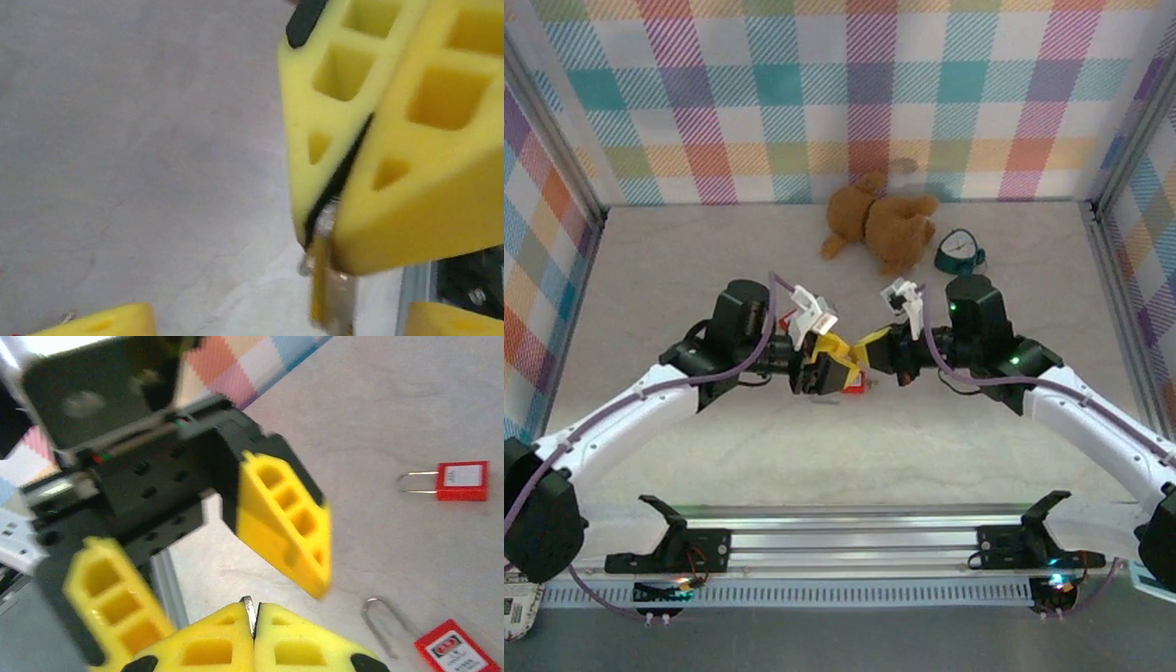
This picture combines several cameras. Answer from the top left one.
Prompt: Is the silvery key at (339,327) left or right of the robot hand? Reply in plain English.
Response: In the photo, the silvery key at (339,327) is found to the right of the gripper.

